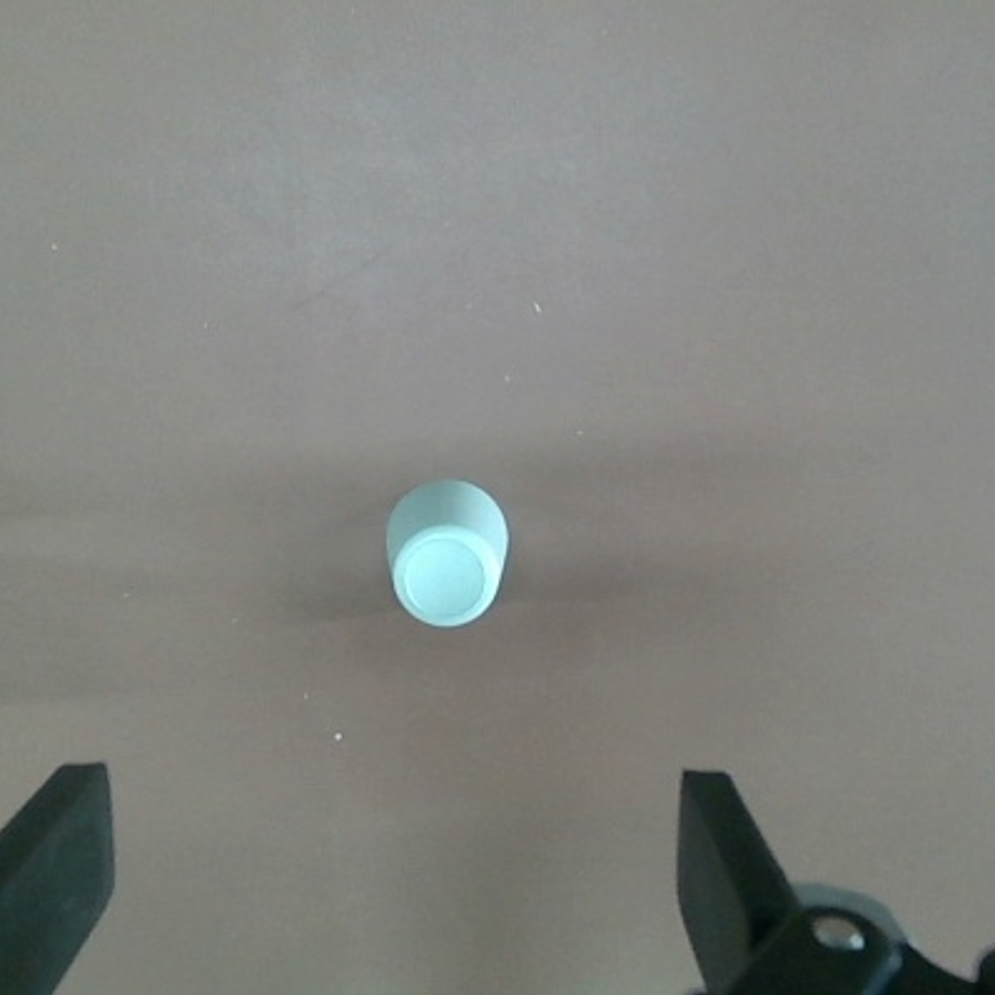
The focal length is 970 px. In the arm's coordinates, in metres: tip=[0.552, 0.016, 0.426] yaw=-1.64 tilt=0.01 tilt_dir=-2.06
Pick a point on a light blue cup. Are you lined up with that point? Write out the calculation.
Light blue cup: pixel (445, 527)
Going straight down, the gripper lands at: (439, 457)
Offset right in the picture ≈ 0.004 m
Offset up in the picture ≈ -0.027 m
Picture right, in the arm's axes = (cos(yaw), sin(yaw)) = (cos(-1.64), sin(-1.64)) = (-0.069, -0.998)
Picture up, in the arm's axes = (-sin(yaw), cos(yaw)) = (0.998, -0.069)
Move = offset right · picture right + offset up · picture up = 0.004 · (-0.069, -0.998) + (-0.027) · (0.998, -0.069) = (-0.027, -0.002) m
New position = tip + move = (0.552, 0.016) + (-0.027, -0.002) = (0.525, 0.014) m
Distance to move = √((-0.027)² + (-0.002)²) = 0.027 m
Lined up (within 0.02 m)? 0.027 ≥ 0.02, so no
